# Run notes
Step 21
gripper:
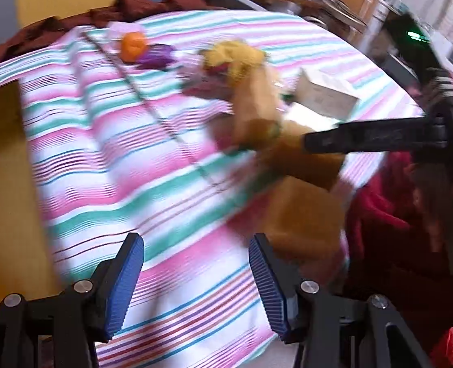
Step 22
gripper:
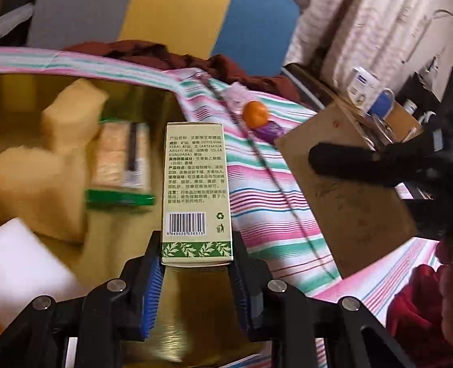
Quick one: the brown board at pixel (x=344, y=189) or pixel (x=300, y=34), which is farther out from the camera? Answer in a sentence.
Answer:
I think pixel (x=300, y=34).
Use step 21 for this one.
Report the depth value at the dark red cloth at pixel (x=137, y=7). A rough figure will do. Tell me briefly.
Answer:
Somewhere near 568 millimeters.
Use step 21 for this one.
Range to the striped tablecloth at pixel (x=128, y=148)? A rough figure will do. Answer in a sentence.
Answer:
It's about 232 millimeters away.
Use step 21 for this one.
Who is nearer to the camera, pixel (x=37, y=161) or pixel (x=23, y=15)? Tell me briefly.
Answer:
pixel (x=37, y=161)
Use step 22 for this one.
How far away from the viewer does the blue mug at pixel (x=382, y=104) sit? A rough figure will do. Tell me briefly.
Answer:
About 1808 millimeters from the camera.
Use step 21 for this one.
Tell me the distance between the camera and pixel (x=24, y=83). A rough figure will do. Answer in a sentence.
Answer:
Its depth is about 256 millimeters.
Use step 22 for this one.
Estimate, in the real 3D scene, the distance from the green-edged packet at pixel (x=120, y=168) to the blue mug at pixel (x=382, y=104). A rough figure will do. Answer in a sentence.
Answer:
My estimate is 2291 millimeters.
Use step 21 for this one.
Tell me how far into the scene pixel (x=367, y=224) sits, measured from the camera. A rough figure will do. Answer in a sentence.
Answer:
It's 234 millimeters away.
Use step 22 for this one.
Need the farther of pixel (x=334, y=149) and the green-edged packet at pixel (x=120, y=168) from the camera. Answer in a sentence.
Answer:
The green-edged packet at pixel (x=120, y=168) lies farther out.
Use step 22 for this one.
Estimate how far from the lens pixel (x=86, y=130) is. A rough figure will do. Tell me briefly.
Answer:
Maybe 201 millimeters.
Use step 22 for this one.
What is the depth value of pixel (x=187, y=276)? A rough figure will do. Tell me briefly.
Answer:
Estimated at 181 millimeters.
